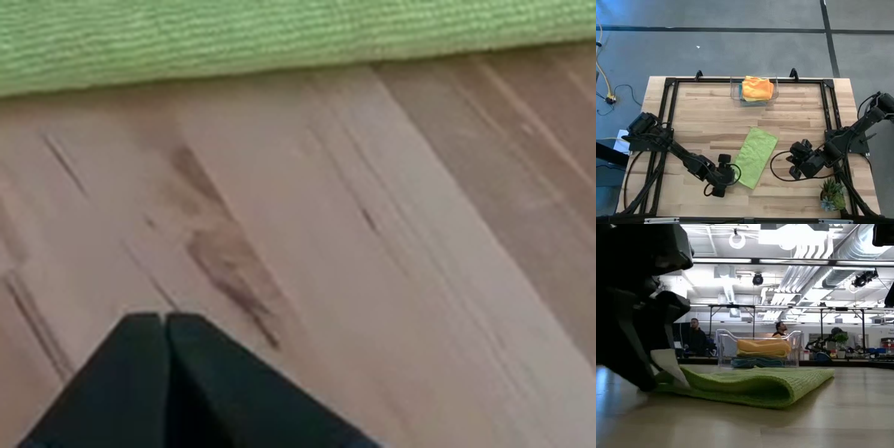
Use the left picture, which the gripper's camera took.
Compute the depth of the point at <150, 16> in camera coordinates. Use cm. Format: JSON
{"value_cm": 23.0}
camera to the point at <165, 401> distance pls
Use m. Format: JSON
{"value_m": 0.083}
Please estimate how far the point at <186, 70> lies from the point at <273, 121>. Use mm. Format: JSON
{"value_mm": 24}
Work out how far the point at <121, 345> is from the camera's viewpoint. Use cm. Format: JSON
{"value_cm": 9.5}
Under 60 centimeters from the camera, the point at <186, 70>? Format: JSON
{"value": true}
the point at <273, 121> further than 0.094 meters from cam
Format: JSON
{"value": true}
